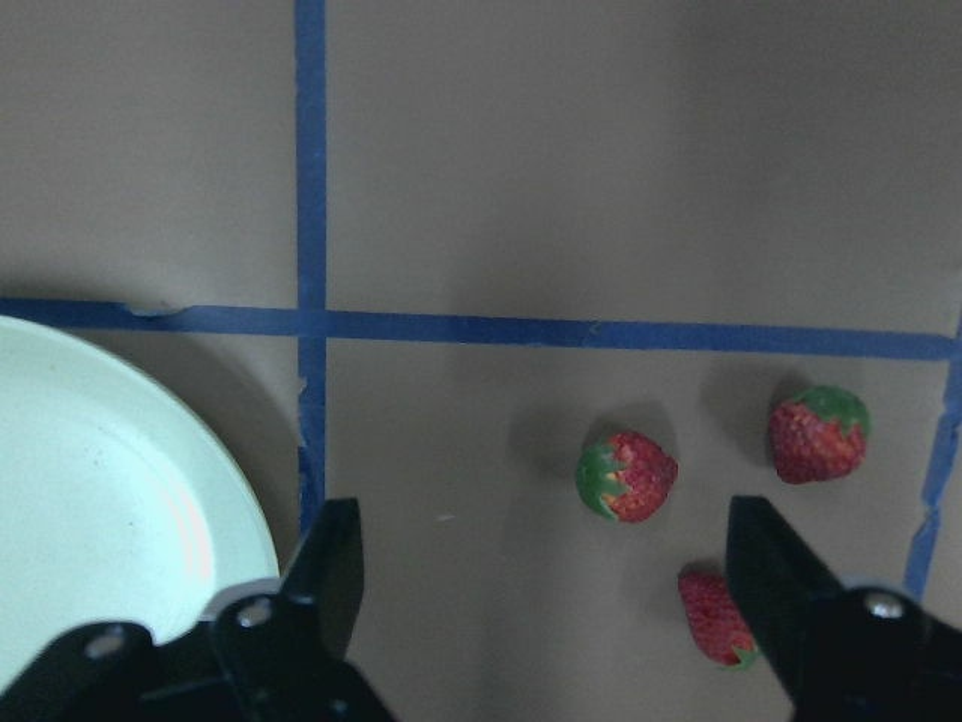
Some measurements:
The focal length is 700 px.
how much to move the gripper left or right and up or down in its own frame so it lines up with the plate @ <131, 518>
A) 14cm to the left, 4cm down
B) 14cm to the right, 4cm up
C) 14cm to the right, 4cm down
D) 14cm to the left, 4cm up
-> A) 14cm to the left, 4cm down
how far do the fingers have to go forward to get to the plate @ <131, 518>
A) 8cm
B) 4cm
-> A) 8cm
